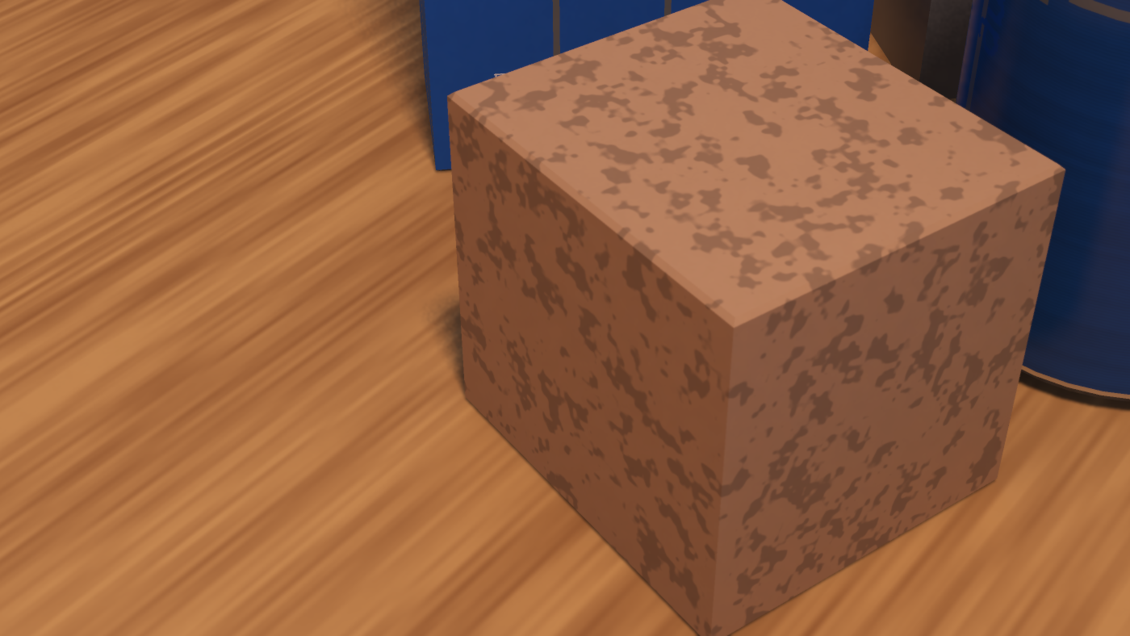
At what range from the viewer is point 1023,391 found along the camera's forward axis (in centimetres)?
28.8

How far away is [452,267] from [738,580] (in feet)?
0.340

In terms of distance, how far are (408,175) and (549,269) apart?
10.7cm

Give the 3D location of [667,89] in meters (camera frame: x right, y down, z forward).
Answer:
(0.015, -0.034, 0.248)

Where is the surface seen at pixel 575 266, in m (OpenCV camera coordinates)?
(0.001, -0.007, 0.235)

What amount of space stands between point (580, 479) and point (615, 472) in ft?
0.042

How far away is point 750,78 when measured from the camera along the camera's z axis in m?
0.250

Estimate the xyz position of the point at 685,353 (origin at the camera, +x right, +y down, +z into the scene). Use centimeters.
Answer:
(1.6, 0.5, 21.8)

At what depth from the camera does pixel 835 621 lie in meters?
0.248

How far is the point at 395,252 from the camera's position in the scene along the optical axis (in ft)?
1.054

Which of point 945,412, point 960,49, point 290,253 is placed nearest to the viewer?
point 945,412

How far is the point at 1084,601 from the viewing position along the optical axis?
0.823ft

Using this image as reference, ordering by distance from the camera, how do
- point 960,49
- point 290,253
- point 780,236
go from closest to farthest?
point 780,236 → point 290,253 → point 960,49

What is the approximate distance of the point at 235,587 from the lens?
0.254 m

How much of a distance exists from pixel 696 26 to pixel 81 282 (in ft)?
0.430

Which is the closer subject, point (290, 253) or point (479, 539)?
point (479, 539)

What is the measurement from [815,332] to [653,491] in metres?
0.039

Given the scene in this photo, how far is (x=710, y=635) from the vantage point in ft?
0.795

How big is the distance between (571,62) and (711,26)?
2.5cm

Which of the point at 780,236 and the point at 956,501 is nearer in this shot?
the point at 780,236

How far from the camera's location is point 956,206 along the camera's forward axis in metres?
0.224

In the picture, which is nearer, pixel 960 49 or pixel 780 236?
pixel 780 236

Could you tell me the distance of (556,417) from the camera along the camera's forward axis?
259 mm
